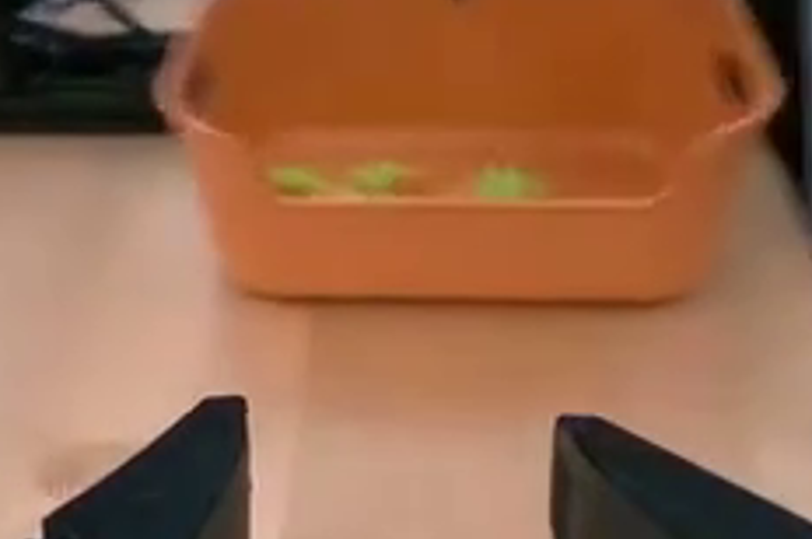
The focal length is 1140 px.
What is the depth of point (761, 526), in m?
0.08
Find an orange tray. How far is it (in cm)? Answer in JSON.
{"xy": [481, 148], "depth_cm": 49.7}
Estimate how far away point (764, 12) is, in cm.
46.5
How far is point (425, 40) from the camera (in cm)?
48.3
